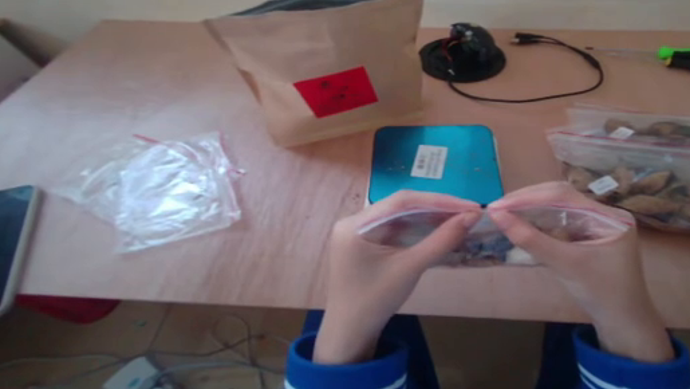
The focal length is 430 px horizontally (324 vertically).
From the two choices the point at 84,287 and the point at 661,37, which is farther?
the point at 661,37

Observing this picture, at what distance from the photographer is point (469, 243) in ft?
0.977

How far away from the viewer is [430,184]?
0.413m

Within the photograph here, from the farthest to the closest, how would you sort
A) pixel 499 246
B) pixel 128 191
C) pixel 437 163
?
1. pixel 128 191
2. pixel 437 163
3. pixel 499 246

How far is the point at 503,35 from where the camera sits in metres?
0.558

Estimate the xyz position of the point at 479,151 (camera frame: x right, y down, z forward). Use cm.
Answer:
(13.9, -5.6, 42.6)

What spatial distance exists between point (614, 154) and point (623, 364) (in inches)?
9.12

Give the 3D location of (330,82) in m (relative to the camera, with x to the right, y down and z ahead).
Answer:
(-0.014, -0.136, 0.383)

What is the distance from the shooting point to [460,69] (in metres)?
0.526

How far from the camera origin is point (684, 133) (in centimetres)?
36.4

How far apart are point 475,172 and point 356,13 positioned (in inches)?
8.90

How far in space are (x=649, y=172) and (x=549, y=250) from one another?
19.6cm

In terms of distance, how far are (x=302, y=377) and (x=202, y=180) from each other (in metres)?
0.286

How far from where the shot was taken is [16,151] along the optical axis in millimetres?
564

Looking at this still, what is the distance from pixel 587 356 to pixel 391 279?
0.465 ft

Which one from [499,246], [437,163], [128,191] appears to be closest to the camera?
[499,246]

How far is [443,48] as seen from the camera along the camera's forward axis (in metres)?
0.545

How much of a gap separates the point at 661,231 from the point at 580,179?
0.308ft

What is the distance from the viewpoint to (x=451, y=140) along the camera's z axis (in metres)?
0.439

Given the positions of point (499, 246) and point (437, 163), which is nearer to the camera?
point (499, 246)

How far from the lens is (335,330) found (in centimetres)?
27.6

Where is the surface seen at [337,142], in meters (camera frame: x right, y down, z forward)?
(-0.008, -0.080, 0.502)
